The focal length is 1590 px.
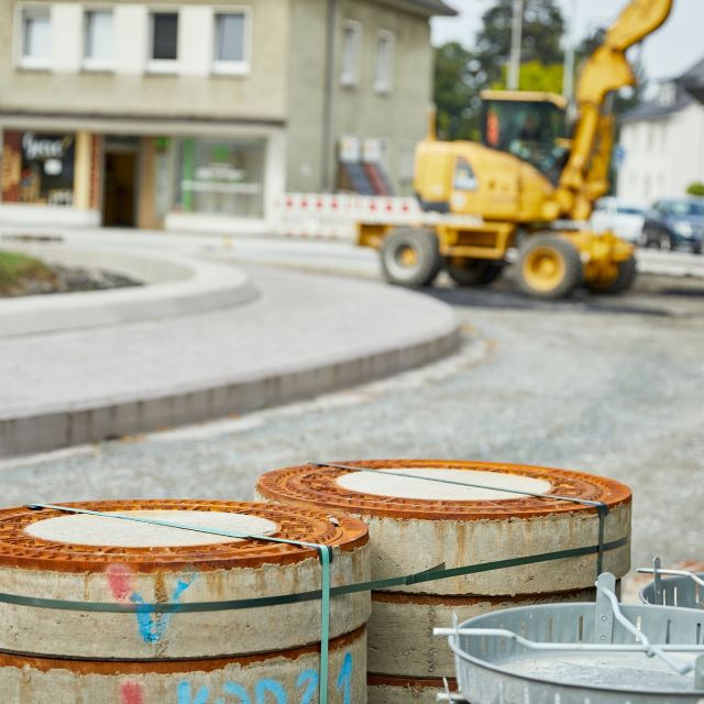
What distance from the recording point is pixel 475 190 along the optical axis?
77.8ft

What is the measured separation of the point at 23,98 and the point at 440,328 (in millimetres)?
30092

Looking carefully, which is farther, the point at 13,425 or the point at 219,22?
the point at 219,22

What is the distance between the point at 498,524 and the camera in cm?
353

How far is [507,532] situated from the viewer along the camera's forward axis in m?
3.54

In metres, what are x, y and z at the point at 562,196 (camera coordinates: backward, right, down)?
(-23.77, 3.15, -2.33)

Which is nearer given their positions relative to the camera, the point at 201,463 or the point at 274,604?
the point at 274,604

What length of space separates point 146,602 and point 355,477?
4.06 ft

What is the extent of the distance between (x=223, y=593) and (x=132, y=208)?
42915 millimetres

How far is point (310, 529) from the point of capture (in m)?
3.35

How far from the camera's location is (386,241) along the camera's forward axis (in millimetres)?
24438

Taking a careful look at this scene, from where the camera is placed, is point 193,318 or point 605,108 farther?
point 605,108

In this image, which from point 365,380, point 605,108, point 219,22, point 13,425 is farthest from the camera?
point 219,22

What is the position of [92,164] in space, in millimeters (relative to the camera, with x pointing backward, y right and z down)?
(-43938, -7170, -5191)

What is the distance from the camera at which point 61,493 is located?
8.13 meters

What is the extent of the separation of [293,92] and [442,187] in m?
18.3

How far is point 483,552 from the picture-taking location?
11.6 ft

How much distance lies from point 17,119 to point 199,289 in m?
28.3

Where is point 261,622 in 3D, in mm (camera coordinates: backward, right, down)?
(-2998, -171, 510)

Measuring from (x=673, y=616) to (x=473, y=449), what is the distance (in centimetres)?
696

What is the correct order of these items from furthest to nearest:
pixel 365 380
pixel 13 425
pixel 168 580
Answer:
pixel 365 380 > pixel 13 425 > pixel 168 580

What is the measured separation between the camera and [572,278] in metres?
22.2

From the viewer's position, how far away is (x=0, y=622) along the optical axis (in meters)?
2.96
